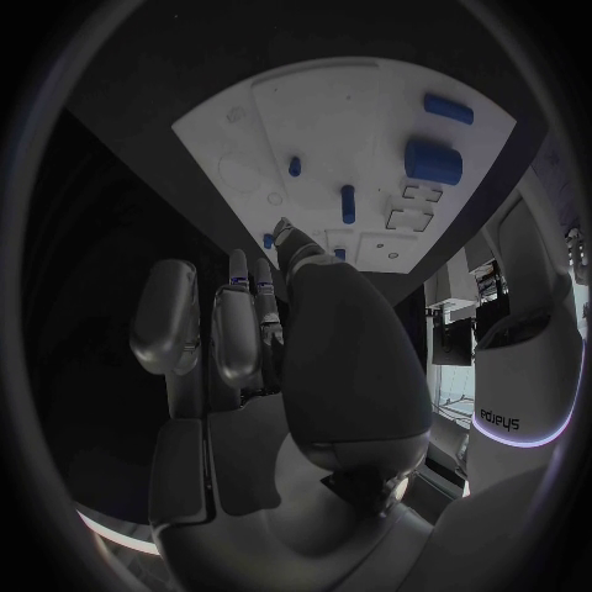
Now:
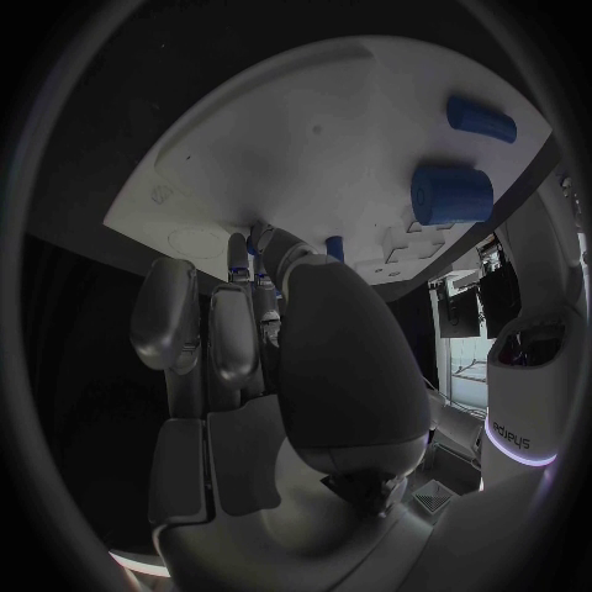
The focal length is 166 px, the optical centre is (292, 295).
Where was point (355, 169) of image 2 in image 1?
[367, 131]
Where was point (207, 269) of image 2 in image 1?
[238, 209]
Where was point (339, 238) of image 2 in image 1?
[352, 189]
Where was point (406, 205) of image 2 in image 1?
[402, 175]
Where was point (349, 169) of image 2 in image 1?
[363, 130]
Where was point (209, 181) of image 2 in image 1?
[279, 111]
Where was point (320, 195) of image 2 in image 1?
[343, 144]
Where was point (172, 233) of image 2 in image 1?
[225, 155]
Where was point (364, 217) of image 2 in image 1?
[371, 179]
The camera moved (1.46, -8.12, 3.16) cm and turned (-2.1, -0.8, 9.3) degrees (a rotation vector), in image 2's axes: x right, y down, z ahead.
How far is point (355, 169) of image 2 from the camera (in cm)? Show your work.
Same point in image 1: (367, 131)
Lens distortion: too large to triangulate
Estimated depth: about 8.1 cm
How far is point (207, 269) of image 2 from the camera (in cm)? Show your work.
Same point in image 1: (238, 209)
Lens distortion: too large to triangulate
Estimated depth: about 22.2 cm
